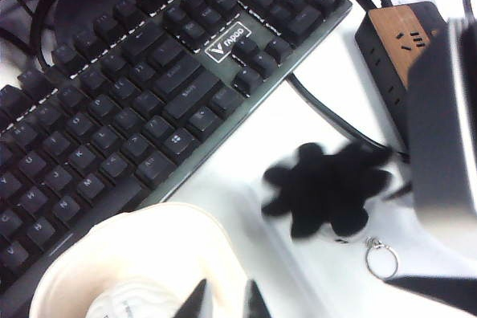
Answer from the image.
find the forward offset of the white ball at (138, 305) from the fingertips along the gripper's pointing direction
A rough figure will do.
7 cm
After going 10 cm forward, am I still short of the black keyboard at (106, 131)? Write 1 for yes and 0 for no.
1
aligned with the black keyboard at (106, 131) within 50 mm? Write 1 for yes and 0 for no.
0
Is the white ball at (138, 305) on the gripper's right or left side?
left
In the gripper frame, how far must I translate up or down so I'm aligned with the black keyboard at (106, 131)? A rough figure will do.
4 cm down
